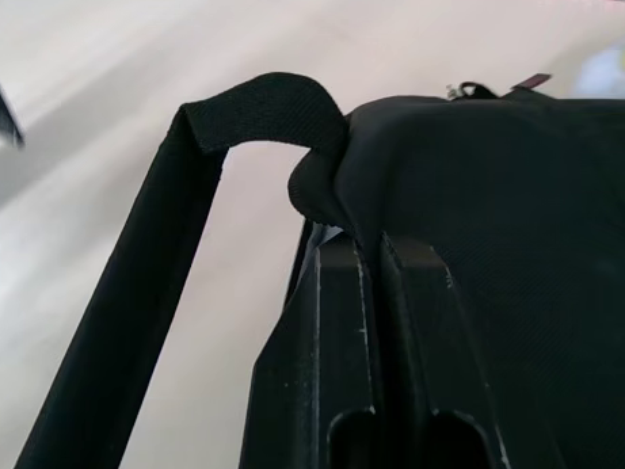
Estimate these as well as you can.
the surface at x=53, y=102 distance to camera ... 16.5 in
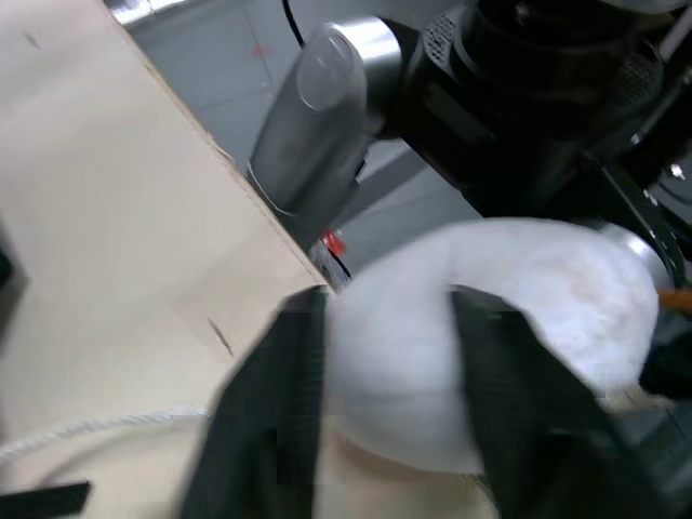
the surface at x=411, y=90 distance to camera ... 11.0 in
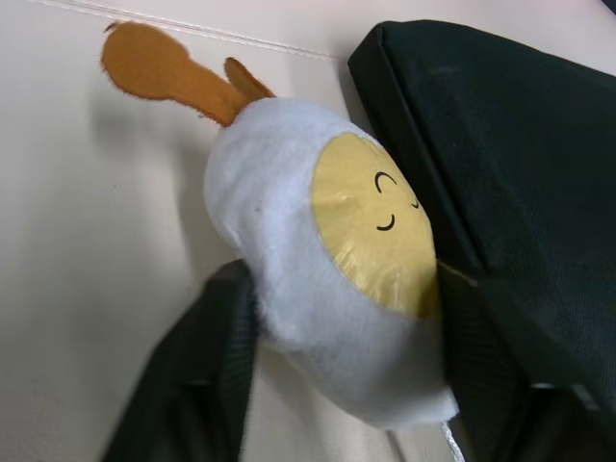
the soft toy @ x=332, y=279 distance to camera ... 3.1 in
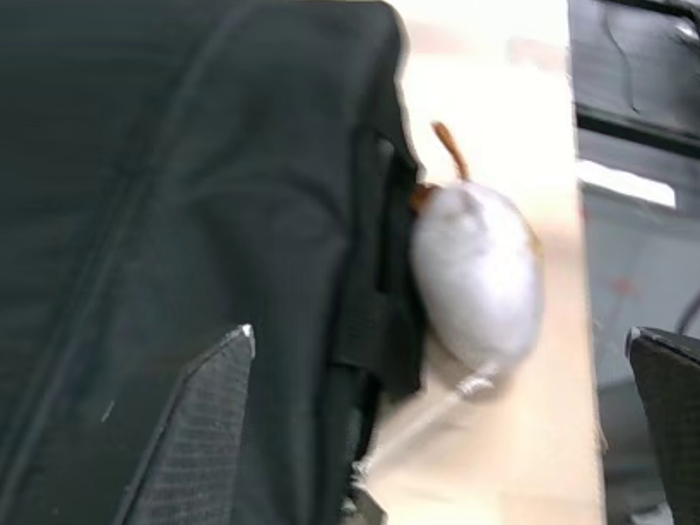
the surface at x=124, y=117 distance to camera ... 11.5 in
